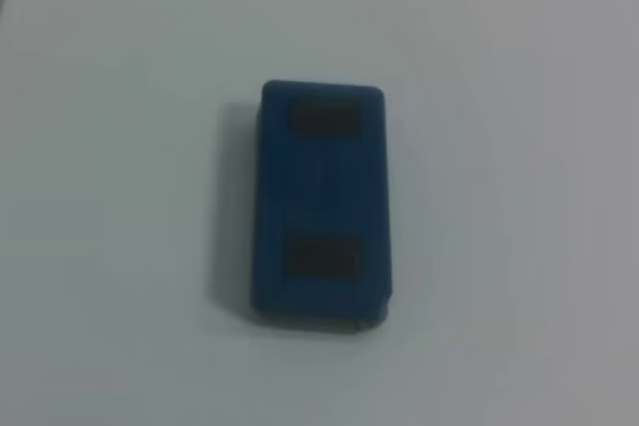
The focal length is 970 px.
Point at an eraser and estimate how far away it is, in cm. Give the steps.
Position in the image: (321, 206)
Opposite edges: (319, 326), (328, 84)
Size in pixels = √((328 − 319)² + (326 − 84)²) = 242 px
Actual size ≈ 10.4 cm
Distance from the camera = focal length × actual size ÷ size in pixels = 970 × 10.4 ÷ 242 = 41.7 cm
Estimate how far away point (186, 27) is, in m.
0.461
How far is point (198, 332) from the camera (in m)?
0.388
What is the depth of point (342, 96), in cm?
40.5
